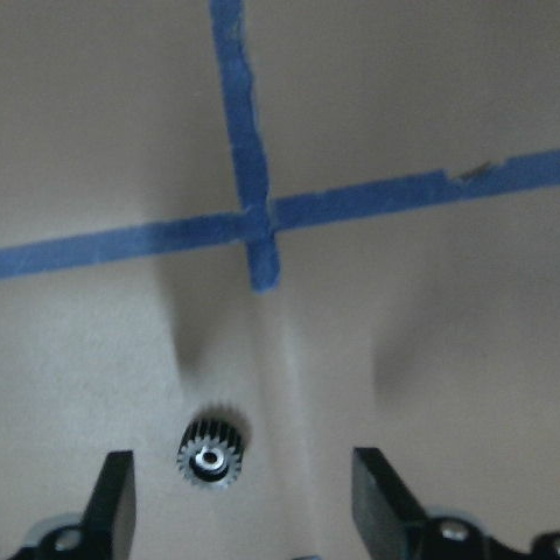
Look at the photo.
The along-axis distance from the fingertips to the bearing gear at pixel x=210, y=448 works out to 2.3 centimeters.
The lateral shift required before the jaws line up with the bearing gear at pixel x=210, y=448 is 0.9 centimeters left.
